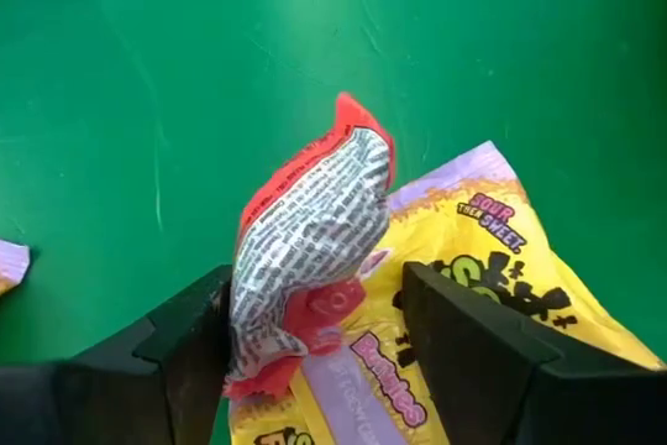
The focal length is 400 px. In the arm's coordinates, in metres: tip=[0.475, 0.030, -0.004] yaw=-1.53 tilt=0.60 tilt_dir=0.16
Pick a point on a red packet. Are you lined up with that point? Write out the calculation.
Red packet: at (246, 310)
Spot straight below the gripper: (318, 288)
Error right in the picture: about -0.015 m
Error up in the picture: about -0.006 m
Picture right, in the arm's axes = (cos(yaw), sin(yaw)) = (cos(-1.53), sin(-1.53)) = (0.041, -0.999)
Picture up, in the arm's axes = (-sin(yaw), cos(yaw)) = (0.999, 0.041)
Move = error right * picture right + error up * picture up = -0.015 * (0.041, -0.999) + (-0.006) * (0.999, 0.041) = (-0.007, 0.015) m
Goal = tip + move = (0.475, 0.030) + (-0.007, 0.015) = (0.468, 0.045) m
Distance to move = sqrt((-0.007)^2 + 0.015^2) = 0.017 m
Lined up (within 0.02 m)? 0.017 < 0.02, so yes
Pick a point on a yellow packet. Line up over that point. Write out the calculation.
Yellow packet: at (555, 275)
Spot straight below the gripper: (318, 288)
Error right in the picture: about 0.056 m
Error up in the picture: about 0.002 m
Picture right, in the arm's axes = (cos(yaw), sin(yaw)) = (cos(-1.53), sin(-1.53)) = (0.041, -0.999)
Picture up, in the arm's axes = (-sin(yaw), cos(yaw)) = (0.999, 0.041)
Move = error right * picture right + error up * picture up = 0.056 * (0.041, -0.999) + 0.002 * (0.999, 0.041) = (0.004, -0.056) m
Goal = tip + move = (0.475, 0.030) + (0.004, -0.056) = (0.479, -0.026) m
Distance to move = sqrt(0.004^2 + (-0.056)^2) = 0.056 m
Lined up before the move (within 0.02 m)? 0.056 >= 0.02, so no
